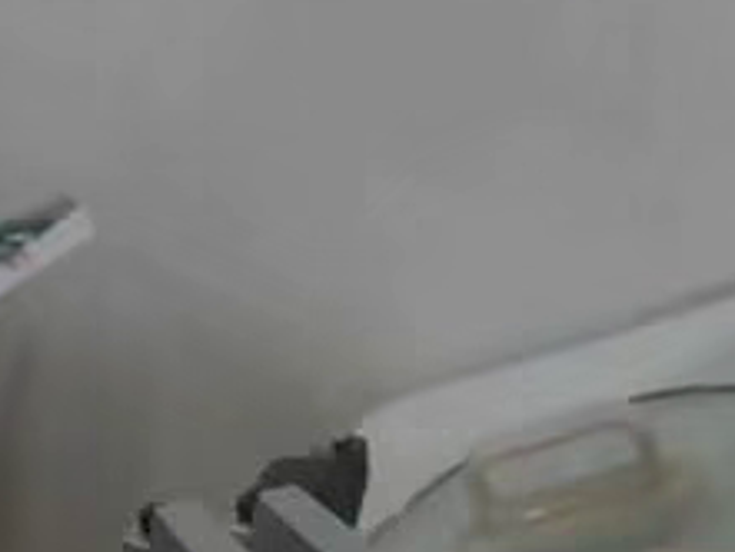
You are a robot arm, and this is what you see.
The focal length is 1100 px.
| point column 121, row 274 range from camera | 82.7 cm. |
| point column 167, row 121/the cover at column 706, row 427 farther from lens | Point column 167, row 121. |
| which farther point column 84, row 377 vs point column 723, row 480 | Point column 84, row 377. |
